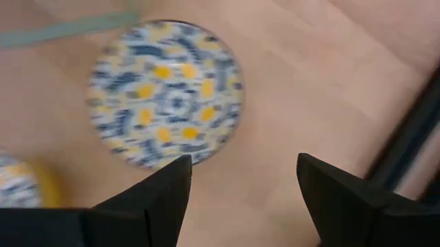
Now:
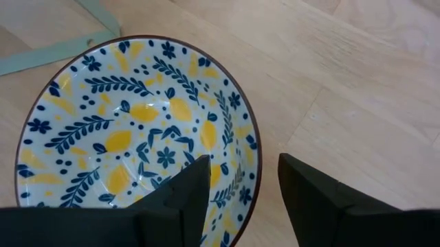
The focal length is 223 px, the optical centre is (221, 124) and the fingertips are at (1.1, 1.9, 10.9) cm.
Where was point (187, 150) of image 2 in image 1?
[192, 98]
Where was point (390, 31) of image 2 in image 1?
[322, 25]
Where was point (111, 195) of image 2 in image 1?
[141, 125]
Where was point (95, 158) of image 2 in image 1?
[131, 101]
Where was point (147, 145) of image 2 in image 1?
[165, 95]
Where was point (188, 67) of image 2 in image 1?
[199, 42]
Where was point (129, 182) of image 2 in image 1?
[151, 118]
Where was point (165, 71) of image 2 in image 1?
[183, 43]
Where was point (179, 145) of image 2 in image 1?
[187, 94]
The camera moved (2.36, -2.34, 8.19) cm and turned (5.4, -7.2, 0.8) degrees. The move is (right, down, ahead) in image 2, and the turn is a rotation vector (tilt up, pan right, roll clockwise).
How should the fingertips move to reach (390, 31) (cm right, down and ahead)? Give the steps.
Same point in image 1: (322, 25)
Lens distortion: small
With the camera's turn undone = (322, 25) rotated by (-5.4, 7.2, -0.8) degrees = (352, 42)
Disparity in x = 352 - 390 = -38 px
Pixels from centre = 352 - 221 = 131 px
Depth = (focal length * move right - pixels from centre * move ahead) / disparity = (223 * 2.36 - 131 * 8.19) / (-38) = (526.28 - 1072.89) / (-38) = -546.61 / (-38) = 14.4 cm
Right of the camera: about 11.1 cm
Down from the camera: about -6.1 cm
From the fingertips = (right, down, depth) - fingertips = (11.1, -6.1, 14.4) - (1.1, 1.9, 10.9) = (10.0, -8.0, 3.5) cm
Between the fingers? no
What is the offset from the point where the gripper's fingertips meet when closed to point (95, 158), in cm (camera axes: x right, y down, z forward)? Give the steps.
Same point in image 1: (131, 101)
Lens distortion: small
With the camera's turn undone = (131, 101) rotated by (-5.4, 7.2, -0.8) degrees = (162, 124)
Disparity in x = 162 - 95 = 67 px
Pixels from centre = 162 - 221 = -59 px
Depth = (focal length * move right - pixels from centre * move ahead) / disparity = (223 * 2.36 - (-59) * 8.19) / 67 = (526.28 - (-483.21)) / 67 = 1009.49 / 67 = 15.1 cm
Right of the camera = (x - centre x) * depth / focal length = (95 - 221) * 15.1 / 223 = -8.5 cm
Down from the camera = (y - centre y) * depth / focal length = (158 - 124) * 15.1 / 223 = 2.3 cm
From the fingertips = (right, down, depth) - fingertips = (-8.5, 2.3, 15.1) - (1.1, 1.9, 10.9) = (-9.6, 0.4, 4.2) cm
Between the fingers? no
